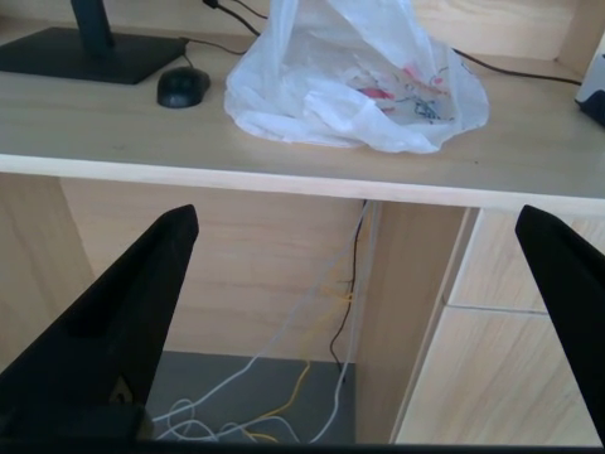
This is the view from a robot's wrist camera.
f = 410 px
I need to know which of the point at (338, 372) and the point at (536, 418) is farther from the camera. The point at (338, 372)
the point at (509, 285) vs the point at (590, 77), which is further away The point at (590, 77)
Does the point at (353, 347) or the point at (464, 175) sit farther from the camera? The point at (353, 347)
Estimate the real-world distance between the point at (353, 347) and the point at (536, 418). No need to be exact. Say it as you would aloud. Sixty-eight centimetres
